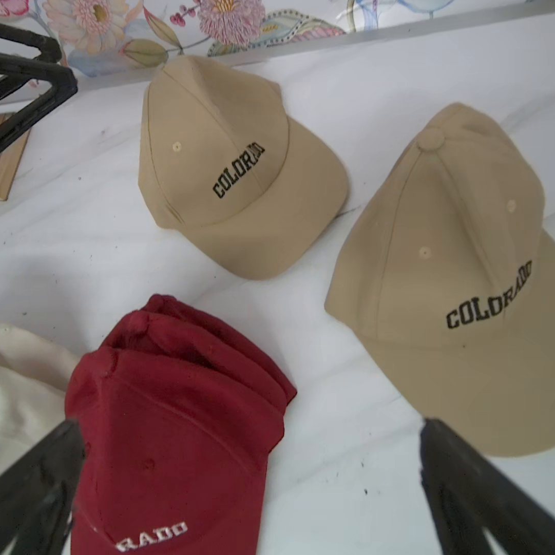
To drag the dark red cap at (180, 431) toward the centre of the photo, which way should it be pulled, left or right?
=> Right
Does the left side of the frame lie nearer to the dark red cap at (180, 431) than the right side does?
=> Yes
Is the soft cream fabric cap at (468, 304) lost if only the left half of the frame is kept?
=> Yes
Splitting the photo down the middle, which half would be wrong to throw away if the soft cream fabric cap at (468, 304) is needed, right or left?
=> Right
